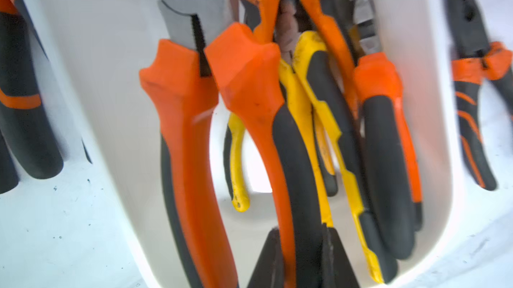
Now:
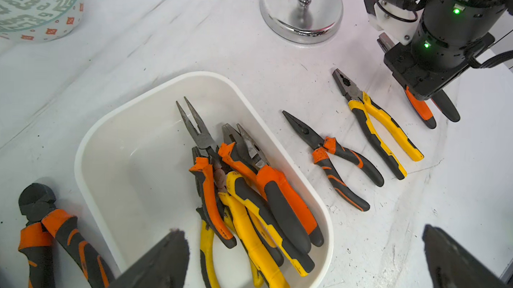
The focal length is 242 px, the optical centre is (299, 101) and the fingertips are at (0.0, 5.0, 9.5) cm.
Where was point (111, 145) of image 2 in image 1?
out of view
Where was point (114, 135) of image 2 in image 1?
out of view
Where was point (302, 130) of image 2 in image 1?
[462, 7]
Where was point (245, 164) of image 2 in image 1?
[340, 29]
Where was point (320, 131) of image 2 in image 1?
[490, 25]
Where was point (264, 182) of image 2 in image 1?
[367, 91]
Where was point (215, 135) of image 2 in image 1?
out of view
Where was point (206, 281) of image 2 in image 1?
[227, 167]
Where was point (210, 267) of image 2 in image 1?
[236, 157]
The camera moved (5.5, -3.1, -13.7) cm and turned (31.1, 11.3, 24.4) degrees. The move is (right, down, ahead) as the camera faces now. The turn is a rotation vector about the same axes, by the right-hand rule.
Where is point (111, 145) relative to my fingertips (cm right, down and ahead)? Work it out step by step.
In image 1: out of view, so can't triangulate
Depth ≈ 24.8 cm
Right of the camera ≈ -19.4 cm
Down from the camera ≈ 4.2 cm
From the fingertips = (right, down, depth) - fingertips = (-19.4, 4.2, 24.8) - (0.0, 5.0, 9.5) = (-19.4, -0.8, 15.3) cm
Is that point where the fingertips would close? no
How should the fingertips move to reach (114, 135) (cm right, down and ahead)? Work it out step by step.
In image 1: out of view, so can't triangulate
Depth ≈ 24.8 cm
Right of the camera ≈ -19.1 cm
Down from the camera ≈ 3.2 cm
From the fingertips = (right, down, depth) - fingertips = (-19.1, 3.2, 24.8) - (0.0, 5.0, 9.5) = (-19.1, -1.8, 15.3) cm
Is that point where the fingertips would close? no
